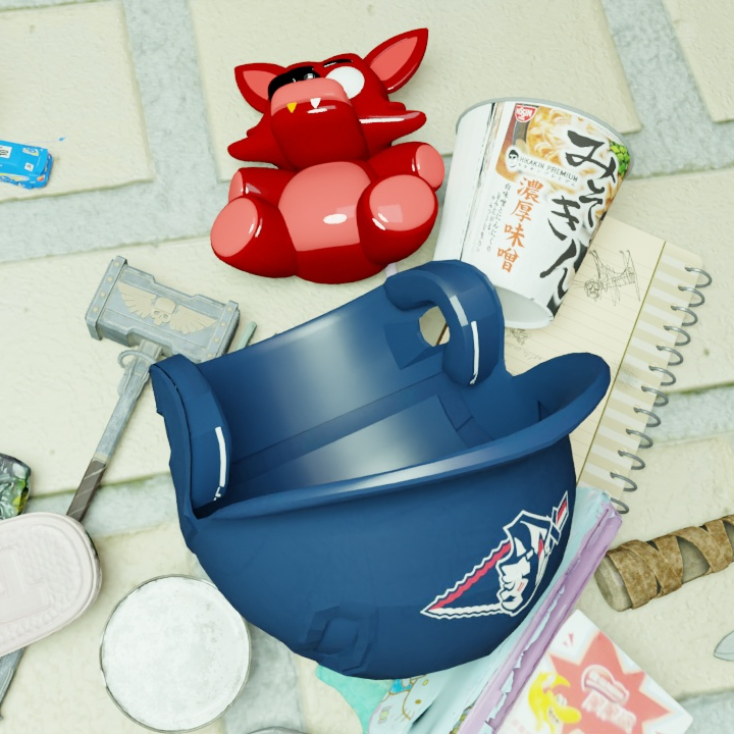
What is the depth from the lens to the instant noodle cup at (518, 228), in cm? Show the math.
Opposite edges: (604, 125), (505, 324)
Real size across the view ≈ 15.4 cm
Size in pixels = √((604 - 505)² + (324 - 125)²) = 222 px
Focal length ≈ 940 px
Depth = focal length × real size / size in pixels = 940 × 15.4 / 222 = 65.2 cm
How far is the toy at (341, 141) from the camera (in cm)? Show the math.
Opposite edges: (335, 55), (335, 284)
Real size across the view ≈ 16.4 cm
Size in pixels = 284 - 55 = 229 px
Depth = focal length × real size / size in pixels = 940 × 16.4 / 229 = 67.3 cm
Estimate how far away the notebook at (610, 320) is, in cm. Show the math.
Opposite edges: (666, 242), (578, 481)
Real size across the view ≈ 18.7 cm
Size in pixels = √((666 - 578)² + (481 - 242)²) = 255 px
Depth = focal length × real size / size in pixels = 940 × 18.7 / 255 = 68.9 cm
